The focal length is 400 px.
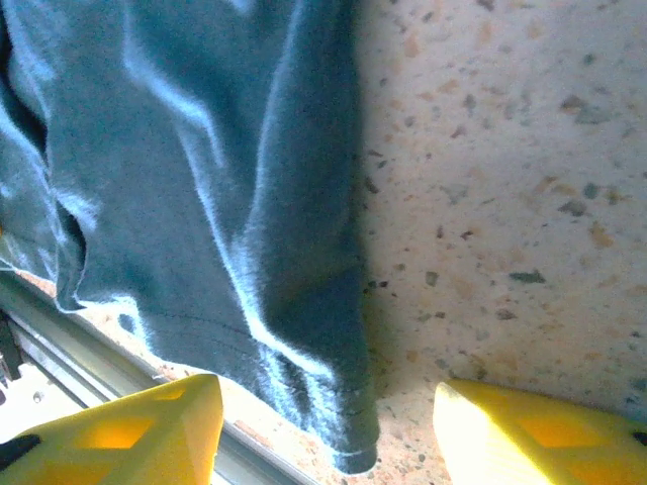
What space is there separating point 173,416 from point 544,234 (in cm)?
7.1

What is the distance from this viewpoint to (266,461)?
0.475 ft

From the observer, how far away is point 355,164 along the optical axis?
0.080 m

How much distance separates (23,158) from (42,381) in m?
0.213

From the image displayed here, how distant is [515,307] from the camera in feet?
0.237

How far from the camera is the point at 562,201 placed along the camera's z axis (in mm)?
62

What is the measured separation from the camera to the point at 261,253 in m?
0.079

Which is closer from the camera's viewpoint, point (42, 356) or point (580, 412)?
point (580, 412)

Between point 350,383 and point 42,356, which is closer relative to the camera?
point 350,383

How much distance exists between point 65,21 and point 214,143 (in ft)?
0.210

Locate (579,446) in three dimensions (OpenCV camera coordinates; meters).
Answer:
(0.040, 0.031, 0.061)

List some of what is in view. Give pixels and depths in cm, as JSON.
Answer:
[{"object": "shirt", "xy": [202, 152], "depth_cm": 9.4}]

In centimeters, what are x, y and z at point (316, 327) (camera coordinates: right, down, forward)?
(-0.2, 1.7, 8.4)

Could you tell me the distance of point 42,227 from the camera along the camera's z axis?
0.172 m

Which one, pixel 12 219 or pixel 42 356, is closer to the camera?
pixel 12 219

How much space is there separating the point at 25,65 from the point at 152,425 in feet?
0.388

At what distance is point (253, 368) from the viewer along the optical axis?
11.4 cm

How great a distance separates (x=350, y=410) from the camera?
0.088m
